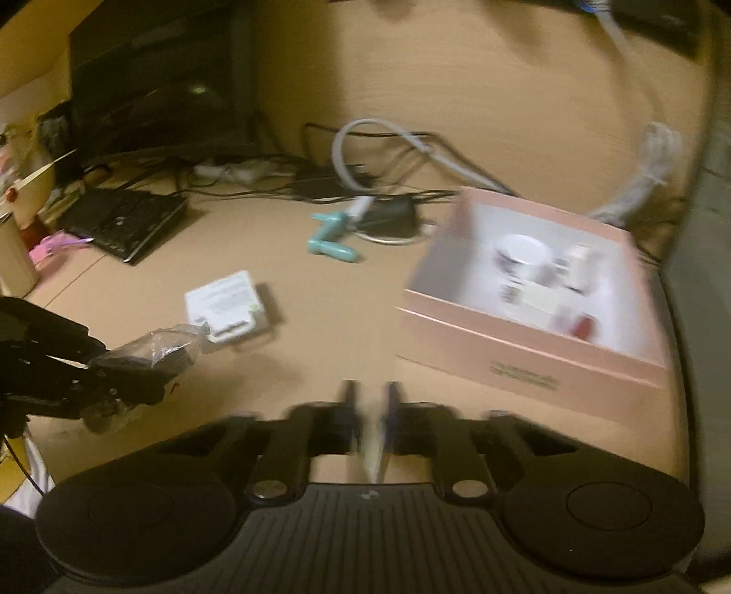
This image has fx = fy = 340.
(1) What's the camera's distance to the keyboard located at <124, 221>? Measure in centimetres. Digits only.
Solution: 43.5
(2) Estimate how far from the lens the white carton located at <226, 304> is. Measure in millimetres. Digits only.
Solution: 295
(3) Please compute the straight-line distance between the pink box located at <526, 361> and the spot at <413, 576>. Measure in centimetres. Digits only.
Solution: 21.2
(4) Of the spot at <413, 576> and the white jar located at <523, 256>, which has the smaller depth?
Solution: spot at <413, 576>
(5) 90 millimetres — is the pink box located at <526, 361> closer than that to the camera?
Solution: No
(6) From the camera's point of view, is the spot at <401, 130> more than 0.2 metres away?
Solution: Yes
